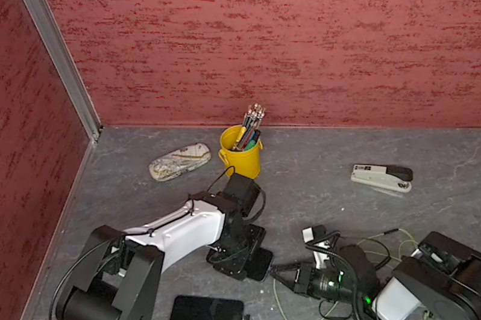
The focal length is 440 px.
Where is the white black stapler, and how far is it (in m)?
(389, 177), 1.086 m
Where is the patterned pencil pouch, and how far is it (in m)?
(172, 164), 1.111 m
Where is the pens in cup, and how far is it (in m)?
(248, 141), 1.052 m
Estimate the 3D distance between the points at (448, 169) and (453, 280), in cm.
64.5
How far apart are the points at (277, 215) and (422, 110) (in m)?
0.516
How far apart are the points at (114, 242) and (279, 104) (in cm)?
75.7
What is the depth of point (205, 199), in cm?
70.6
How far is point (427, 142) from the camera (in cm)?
122.0
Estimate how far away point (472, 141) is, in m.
1.222
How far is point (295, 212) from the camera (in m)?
1.062
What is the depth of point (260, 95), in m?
1.180
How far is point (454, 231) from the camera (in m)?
1.038
